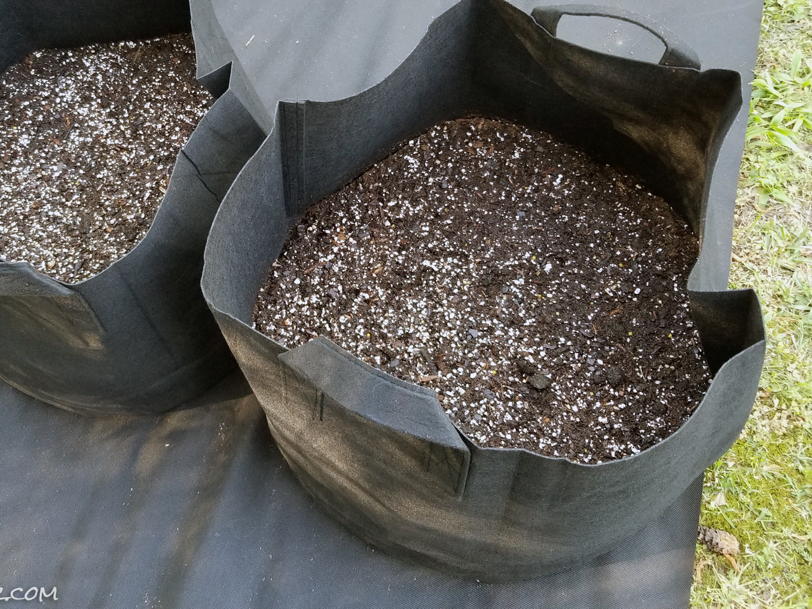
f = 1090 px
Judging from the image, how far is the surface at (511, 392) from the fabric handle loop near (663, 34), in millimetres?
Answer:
318 mm
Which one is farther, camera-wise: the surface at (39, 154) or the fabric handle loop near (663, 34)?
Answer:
the surface at (39, 154)
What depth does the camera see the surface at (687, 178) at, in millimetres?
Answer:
931 mm
